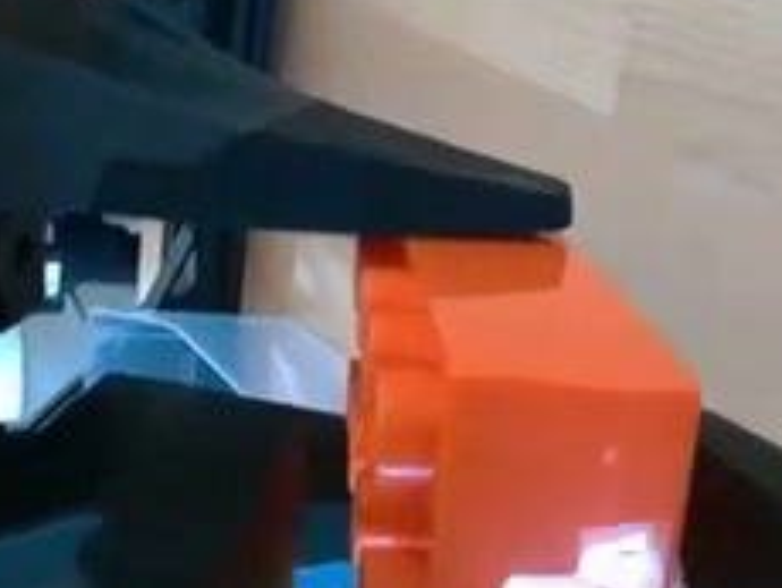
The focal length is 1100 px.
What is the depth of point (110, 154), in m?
0.120
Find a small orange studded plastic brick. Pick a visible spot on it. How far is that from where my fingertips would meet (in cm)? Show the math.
Where the fingertips would meet: at (504, 443), depth: about 10.9 cm
Small orange studded plastic brick: at (525, 402), depth: about 8.3 cm
Forward = object depth - fingertip depth = 8.3 - 10.9 = -2.6 cm
Right of the fingertips: about -0.1 cm
Down from the fingertips: about -0.7 cm
Straight-line distance = sqrt(forward^2 + right^2 + down^2) = sqrt((-2.6)^2 + (-0.1)^2 + (-0.7)^2) = 2.7 cm
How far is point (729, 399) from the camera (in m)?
0.236
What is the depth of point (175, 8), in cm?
47.0
